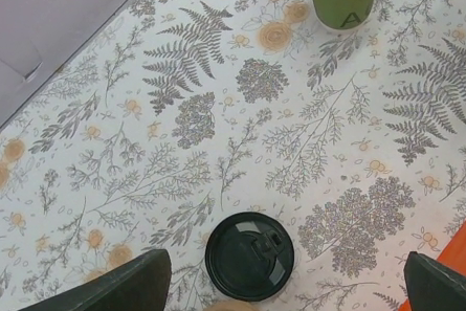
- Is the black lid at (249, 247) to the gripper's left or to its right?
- left
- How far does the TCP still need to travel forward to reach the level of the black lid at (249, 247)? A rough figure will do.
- approximately 0.17 meters
